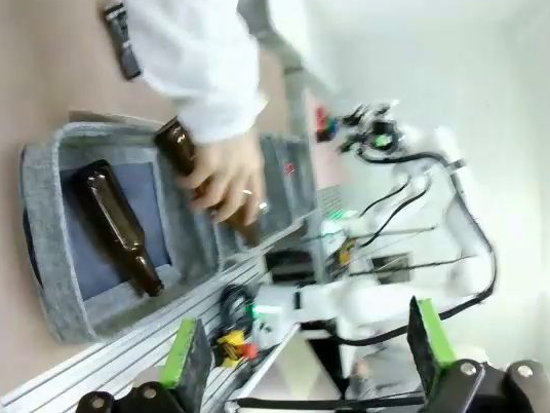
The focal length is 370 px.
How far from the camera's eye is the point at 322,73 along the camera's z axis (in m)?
2.638

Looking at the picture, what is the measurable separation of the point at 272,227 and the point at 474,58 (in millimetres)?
2969

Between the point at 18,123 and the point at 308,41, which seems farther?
the point at 308,41

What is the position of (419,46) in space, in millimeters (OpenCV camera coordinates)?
(1290, -1463, 3000)

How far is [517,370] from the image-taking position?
83 mm

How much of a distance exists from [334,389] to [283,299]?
573mm

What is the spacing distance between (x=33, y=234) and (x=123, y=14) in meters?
0.331

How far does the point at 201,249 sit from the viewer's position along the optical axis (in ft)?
1.890

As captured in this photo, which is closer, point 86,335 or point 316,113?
point 86,335

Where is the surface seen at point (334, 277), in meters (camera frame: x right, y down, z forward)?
(0.358, 0.434, 2.219)

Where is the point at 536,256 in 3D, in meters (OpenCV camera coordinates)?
(2.255, 0.414, 2.650)

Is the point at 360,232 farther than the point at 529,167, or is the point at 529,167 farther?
the point at 529,167

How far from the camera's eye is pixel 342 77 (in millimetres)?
3307

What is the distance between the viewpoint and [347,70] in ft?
10.765

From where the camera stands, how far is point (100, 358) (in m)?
0.554

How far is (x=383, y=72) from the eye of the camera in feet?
10.331

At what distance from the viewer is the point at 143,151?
0.528 metres

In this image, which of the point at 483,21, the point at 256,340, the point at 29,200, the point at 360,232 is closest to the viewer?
the point at 29,200

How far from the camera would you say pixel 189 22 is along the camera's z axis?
0.277 m

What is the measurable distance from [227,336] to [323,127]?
5.558 ft

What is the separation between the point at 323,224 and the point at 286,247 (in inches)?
10.69

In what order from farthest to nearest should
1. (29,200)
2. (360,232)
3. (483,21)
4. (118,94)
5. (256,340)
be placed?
(483,21) > (360,232) > (256,340) > (118,94) > (29,200)

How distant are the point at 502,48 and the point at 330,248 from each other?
7.946 ft
